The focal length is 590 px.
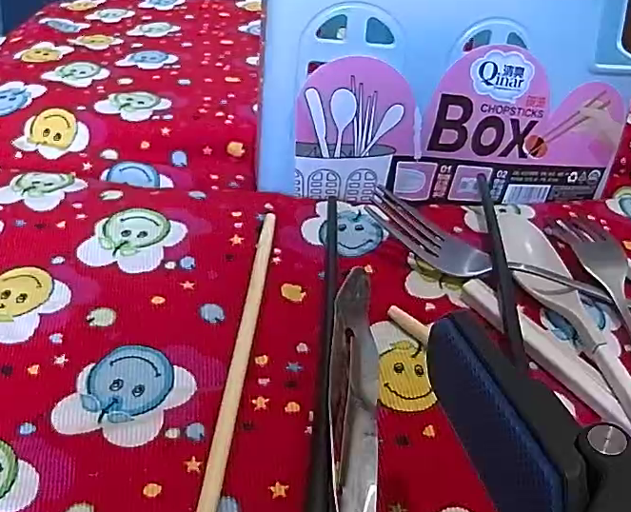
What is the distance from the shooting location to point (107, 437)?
0.149m

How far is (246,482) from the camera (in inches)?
5.78

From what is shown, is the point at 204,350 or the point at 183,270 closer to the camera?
the point at 204,350

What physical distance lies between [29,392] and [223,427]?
0.190 ft

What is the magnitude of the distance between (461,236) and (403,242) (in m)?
0.033

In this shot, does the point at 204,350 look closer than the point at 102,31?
Yes

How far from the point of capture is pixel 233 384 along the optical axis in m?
0.168

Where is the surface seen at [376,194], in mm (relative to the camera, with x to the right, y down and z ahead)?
(28, -27, 263)

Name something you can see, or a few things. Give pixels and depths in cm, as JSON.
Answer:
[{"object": "red smiley tablecloth", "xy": [41, 354], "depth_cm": 16.8}, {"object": "wooden chopstick", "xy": [217, 459], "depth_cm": 14.8}]

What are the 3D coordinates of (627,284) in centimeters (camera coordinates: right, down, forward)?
(13.4, 1.7, 22.6)

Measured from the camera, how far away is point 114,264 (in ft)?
0.676

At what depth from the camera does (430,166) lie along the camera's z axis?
0.256 metres

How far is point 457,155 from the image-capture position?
0.832 feet

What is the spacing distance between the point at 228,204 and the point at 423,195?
89mm

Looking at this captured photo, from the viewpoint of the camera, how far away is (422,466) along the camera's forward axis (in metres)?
0.157

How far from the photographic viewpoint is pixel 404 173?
257 millimetres

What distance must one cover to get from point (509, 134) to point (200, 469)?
0.623 ft

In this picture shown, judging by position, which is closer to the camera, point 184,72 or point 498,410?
point 498,410
